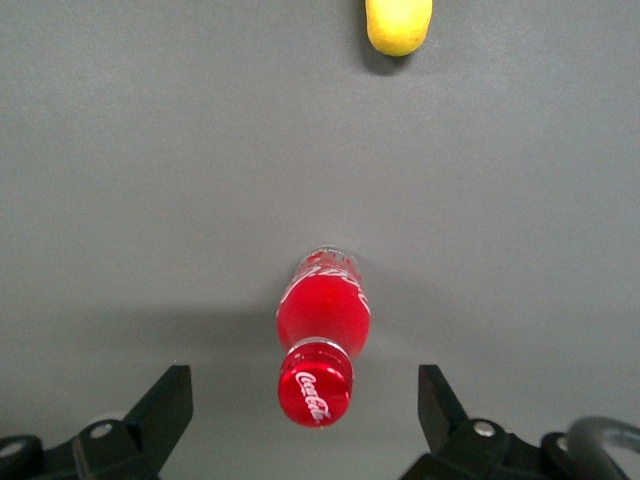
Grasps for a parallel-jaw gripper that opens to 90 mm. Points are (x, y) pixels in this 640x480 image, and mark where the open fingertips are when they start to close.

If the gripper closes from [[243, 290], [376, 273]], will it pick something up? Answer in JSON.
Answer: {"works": false, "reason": "misses"}

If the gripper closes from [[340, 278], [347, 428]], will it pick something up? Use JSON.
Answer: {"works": true}

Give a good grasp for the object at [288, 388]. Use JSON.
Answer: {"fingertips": [[261, 352], [375, 361]]}

